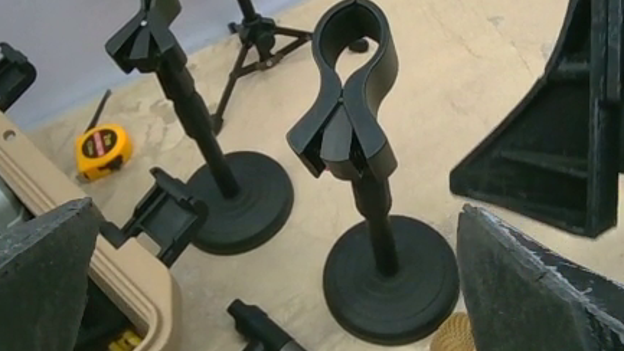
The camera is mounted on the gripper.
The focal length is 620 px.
1. The gold metal microphone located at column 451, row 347 would linger in the frame longest under a pan in which direction, right or left? Format: JSON
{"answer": "right"}
2. If the goal is to get the gold metal microphone farther from the photo's vertical midline, should I tap its right or left side? Format: JSON
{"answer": "left"}
